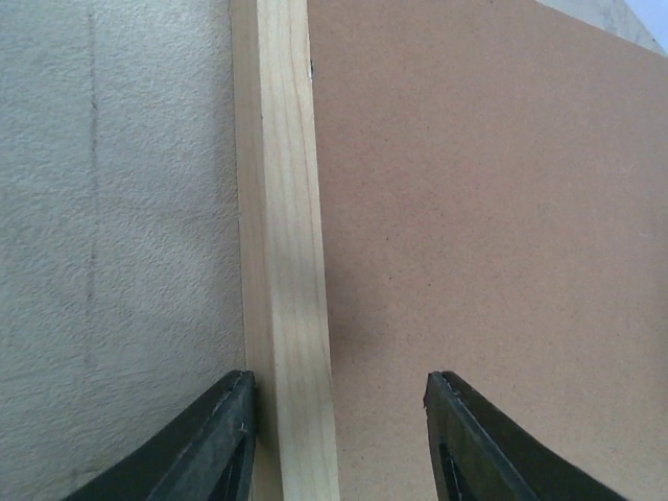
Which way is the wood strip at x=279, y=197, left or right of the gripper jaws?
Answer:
left
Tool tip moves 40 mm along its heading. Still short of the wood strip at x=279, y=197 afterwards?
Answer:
Nope
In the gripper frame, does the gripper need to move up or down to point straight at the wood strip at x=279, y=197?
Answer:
Up
